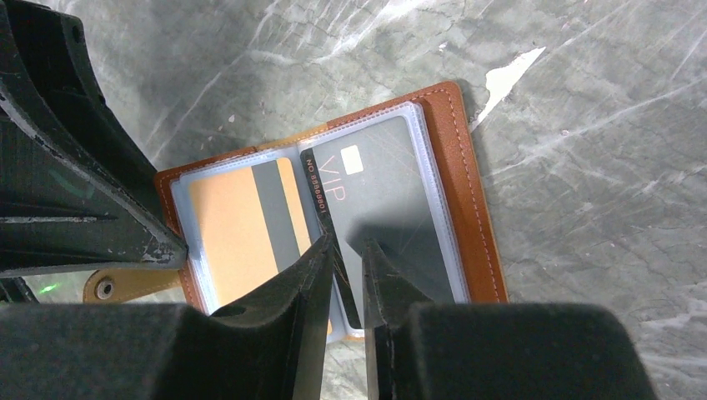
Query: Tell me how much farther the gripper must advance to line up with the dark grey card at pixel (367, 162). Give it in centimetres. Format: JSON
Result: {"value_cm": 2.6}
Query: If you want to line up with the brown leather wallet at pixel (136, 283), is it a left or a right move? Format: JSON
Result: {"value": "left"}
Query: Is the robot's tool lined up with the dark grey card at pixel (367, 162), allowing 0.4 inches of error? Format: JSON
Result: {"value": false}
